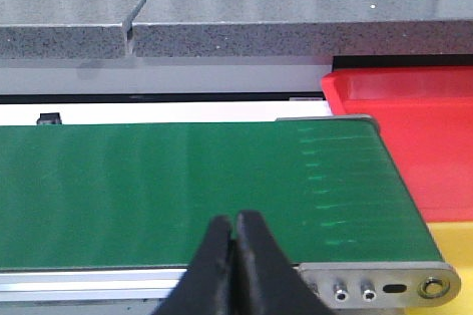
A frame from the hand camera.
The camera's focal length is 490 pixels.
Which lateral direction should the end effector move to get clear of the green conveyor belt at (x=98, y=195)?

Right.

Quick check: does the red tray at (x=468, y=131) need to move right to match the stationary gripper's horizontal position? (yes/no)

No.

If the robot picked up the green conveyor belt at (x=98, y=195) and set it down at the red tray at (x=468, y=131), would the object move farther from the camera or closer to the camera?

Farther.

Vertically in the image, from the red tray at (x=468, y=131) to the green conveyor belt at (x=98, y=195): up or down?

Down.

